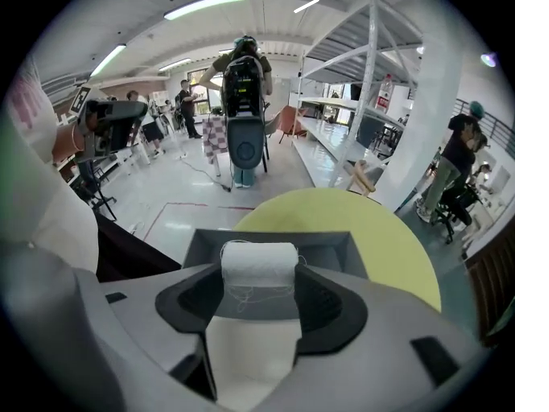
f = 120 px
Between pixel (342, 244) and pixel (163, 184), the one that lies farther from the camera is pixel (163, 184).
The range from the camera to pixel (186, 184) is 5 feet.
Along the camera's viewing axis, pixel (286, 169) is 6 feet out.
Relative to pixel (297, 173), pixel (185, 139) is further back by 3 feet.
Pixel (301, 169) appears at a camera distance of 6 feet.
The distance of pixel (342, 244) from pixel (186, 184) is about 6 feet.
